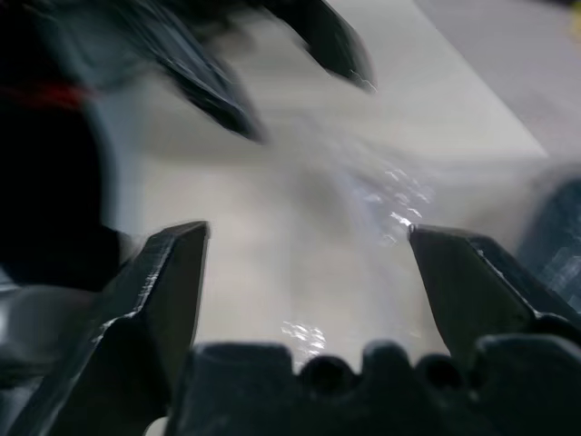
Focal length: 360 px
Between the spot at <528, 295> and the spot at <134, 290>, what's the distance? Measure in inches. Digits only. 2.6
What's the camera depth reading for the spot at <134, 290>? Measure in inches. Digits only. 2.4
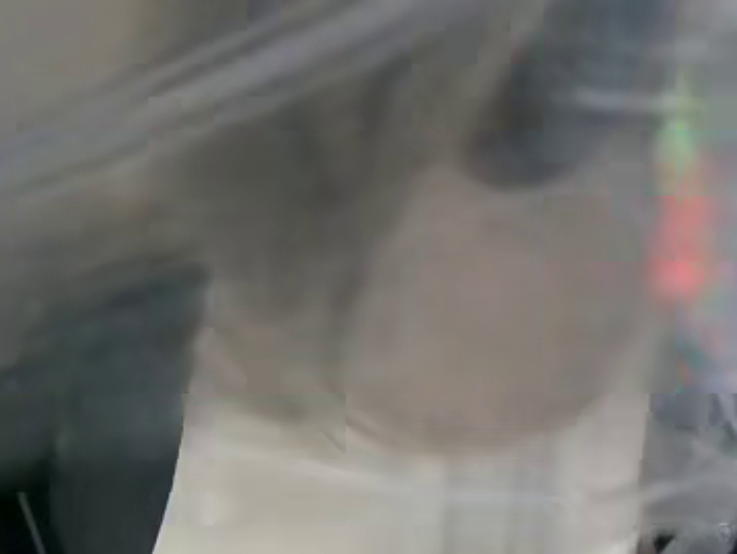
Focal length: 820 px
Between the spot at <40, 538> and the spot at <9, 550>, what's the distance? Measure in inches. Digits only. 0.1
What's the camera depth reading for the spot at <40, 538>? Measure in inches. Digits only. 2.6
